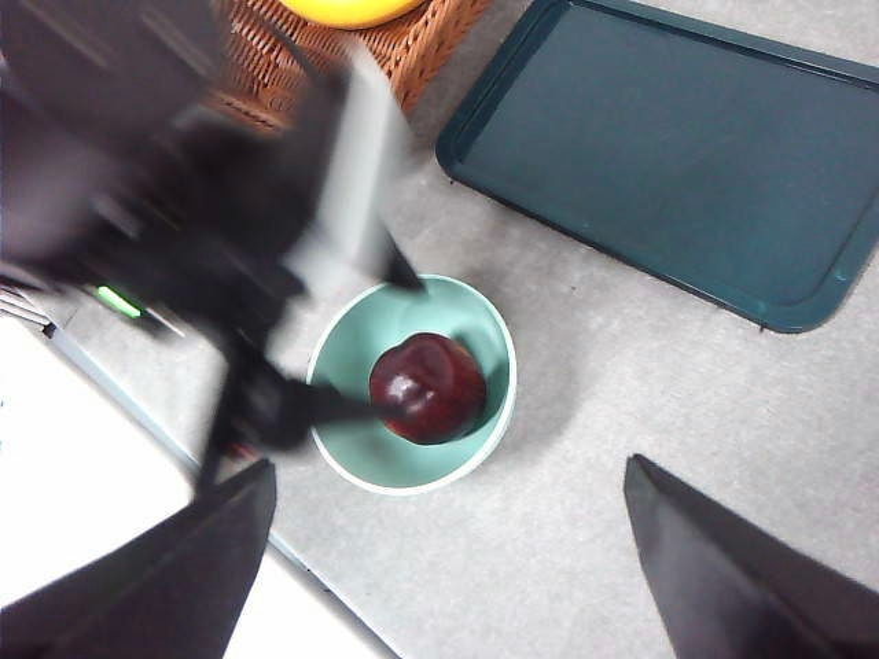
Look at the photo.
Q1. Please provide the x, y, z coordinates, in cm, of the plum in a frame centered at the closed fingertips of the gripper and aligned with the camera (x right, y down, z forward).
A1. [-1.3, 0.2, 19.5]

